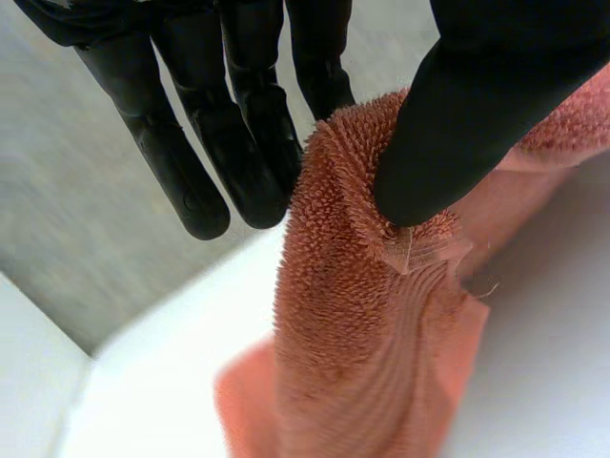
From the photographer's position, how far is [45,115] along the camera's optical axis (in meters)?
0.557

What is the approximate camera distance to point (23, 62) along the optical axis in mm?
532

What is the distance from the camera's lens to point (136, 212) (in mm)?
640

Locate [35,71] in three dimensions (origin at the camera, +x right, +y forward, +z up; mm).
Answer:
(-393, 539, 234)

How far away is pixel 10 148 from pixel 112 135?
0.140 meters

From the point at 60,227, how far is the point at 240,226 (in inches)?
11.72

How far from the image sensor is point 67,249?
61.3 centimetres

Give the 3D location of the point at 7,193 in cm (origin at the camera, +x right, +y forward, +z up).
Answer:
(-45.5, 56.5, 5.9)

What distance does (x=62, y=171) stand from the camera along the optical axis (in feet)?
1.912

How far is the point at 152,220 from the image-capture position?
2.150 ft

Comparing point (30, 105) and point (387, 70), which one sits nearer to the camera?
point (30, 105)

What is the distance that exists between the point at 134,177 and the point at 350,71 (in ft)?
1.490

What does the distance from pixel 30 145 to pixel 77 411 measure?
394 mm

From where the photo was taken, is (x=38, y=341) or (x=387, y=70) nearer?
(x=38, y=341)

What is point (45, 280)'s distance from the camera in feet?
2.005

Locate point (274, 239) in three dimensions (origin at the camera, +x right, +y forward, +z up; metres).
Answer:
(-0.057, 0.671, -0.014)

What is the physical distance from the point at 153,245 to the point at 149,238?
1.6 cm

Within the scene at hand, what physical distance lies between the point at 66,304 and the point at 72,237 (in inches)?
4.70

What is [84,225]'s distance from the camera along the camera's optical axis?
61.4cm

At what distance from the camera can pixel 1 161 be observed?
0.552m
